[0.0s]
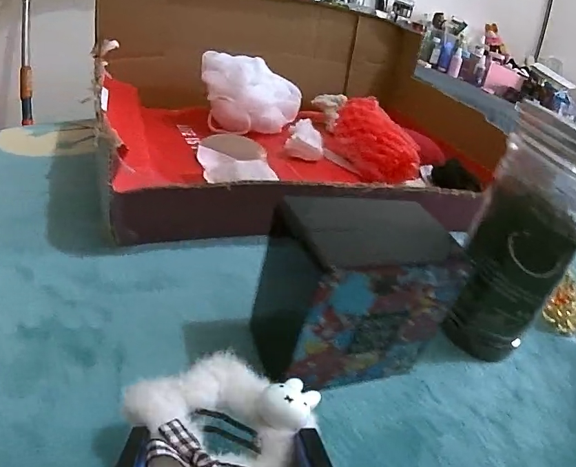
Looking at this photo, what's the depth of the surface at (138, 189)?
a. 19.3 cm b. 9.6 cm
a

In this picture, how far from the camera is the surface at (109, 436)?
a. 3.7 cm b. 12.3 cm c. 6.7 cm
b

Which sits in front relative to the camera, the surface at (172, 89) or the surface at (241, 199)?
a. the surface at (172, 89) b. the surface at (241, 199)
b

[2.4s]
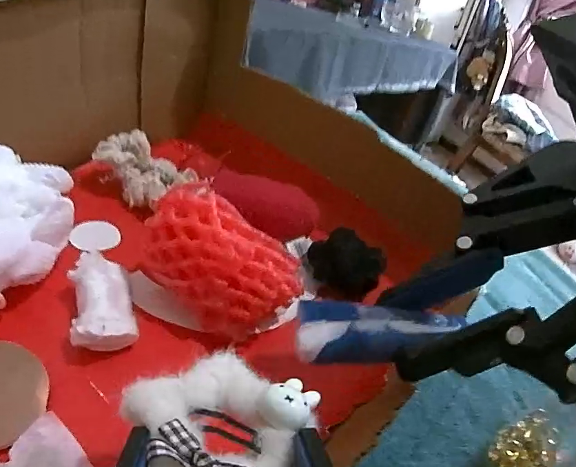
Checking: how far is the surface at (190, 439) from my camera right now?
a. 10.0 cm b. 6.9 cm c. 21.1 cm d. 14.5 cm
a

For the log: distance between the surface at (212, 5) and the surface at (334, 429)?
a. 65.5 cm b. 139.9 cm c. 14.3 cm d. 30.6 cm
d

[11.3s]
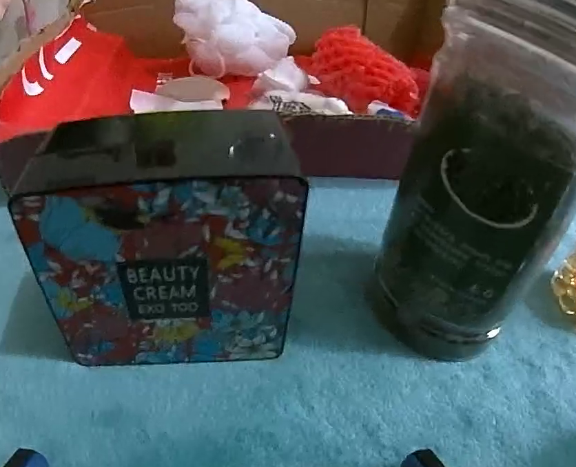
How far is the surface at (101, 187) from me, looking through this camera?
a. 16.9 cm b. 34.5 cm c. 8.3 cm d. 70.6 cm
c

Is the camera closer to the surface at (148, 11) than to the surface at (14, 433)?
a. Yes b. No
b

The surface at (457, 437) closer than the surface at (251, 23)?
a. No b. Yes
b

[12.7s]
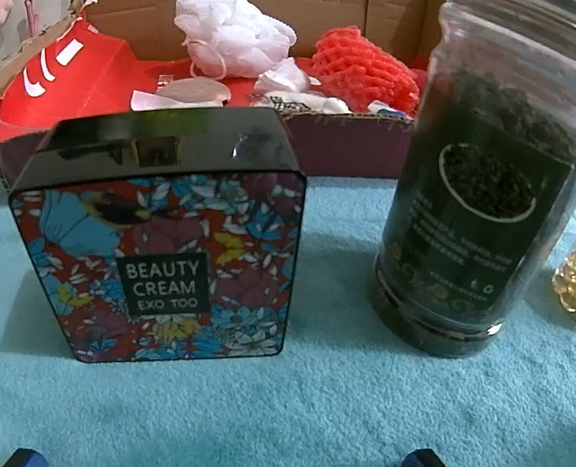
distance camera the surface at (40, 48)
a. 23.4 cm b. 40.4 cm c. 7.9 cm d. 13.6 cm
a

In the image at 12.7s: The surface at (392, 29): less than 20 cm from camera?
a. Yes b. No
b

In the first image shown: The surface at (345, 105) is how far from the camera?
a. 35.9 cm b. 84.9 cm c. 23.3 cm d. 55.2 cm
a

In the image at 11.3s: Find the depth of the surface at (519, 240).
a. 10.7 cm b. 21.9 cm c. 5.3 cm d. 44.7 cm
a

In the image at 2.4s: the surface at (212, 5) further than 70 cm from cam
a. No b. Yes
a

